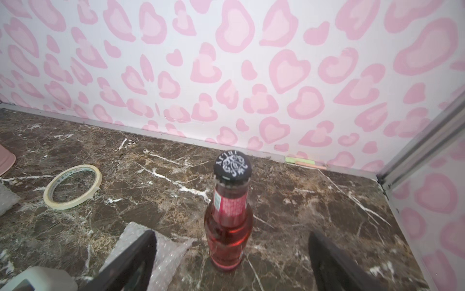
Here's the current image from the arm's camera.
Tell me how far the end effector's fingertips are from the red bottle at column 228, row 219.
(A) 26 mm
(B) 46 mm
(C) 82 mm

(B) 46 mm

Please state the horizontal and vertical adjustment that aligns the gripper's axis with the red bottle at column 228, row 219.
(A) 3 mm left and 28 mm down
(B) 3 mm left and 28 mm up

(A) 3 mm left and 28 mm down

